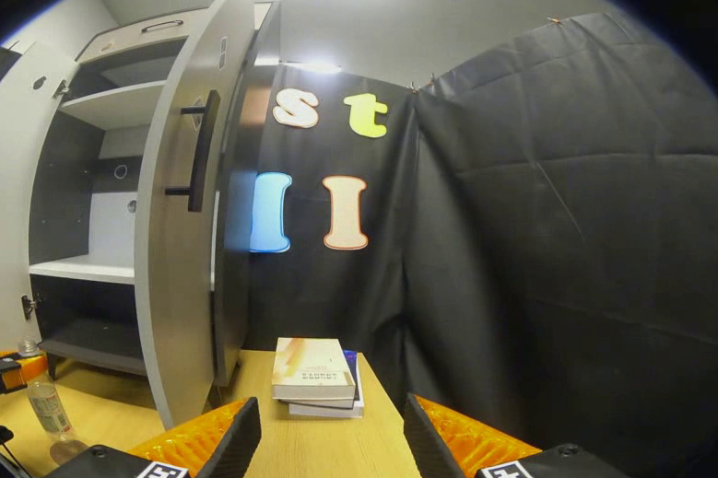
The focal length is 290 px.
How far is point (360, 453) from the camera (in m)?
0.47
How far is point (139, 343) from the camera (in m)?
0.58
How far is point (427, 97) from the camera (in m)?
1.01
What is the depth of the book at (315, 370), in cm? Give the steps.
Physical size ≈ 18.2 cm
Edge pixels: (274, 366), (351, 374)
Size in the image = √((351 - 274)² + (374 - 366)²) = 77 px
Depth = focal length × physical size / size in the image = 290 × 18.2 / 77 = 68.5 cm
